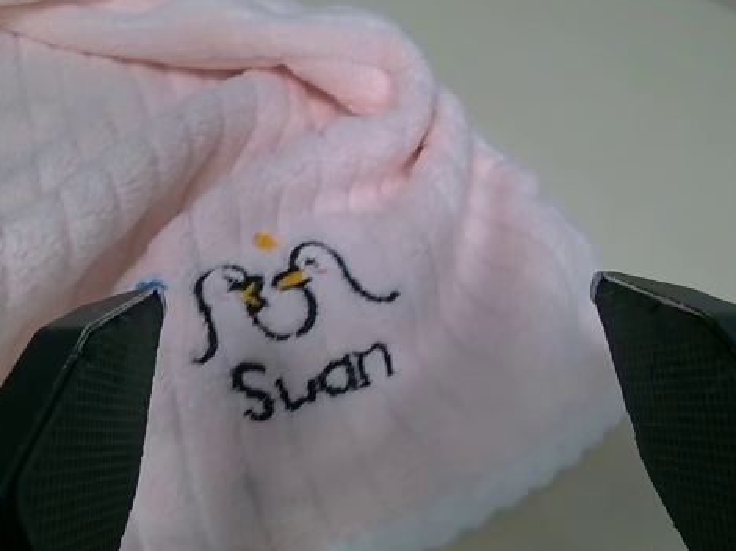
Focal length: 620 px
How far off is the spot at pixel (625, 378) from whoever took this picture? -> 0.097 m.
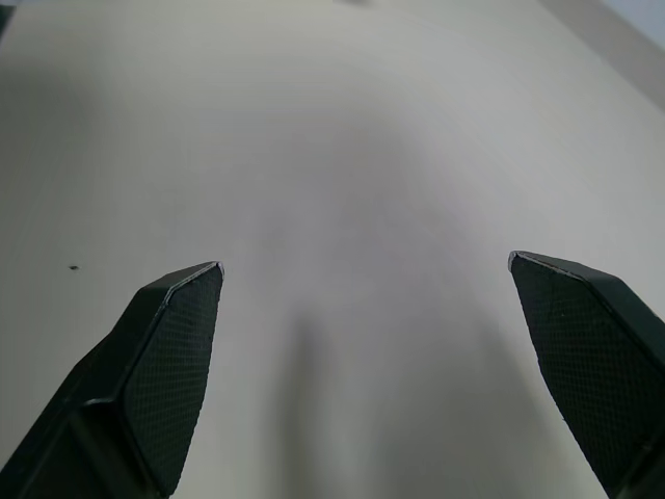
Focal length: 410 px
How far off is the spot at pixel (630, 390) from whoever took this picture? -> 0.062 m.
